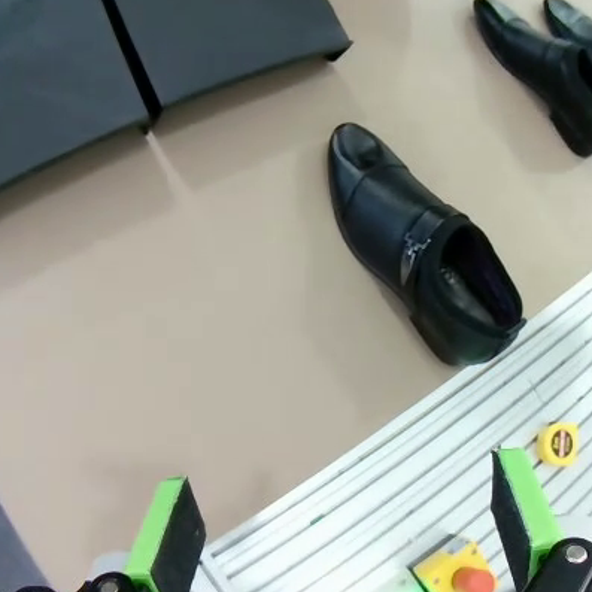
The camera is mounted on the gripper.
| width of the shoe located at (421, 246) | 3.9 in |
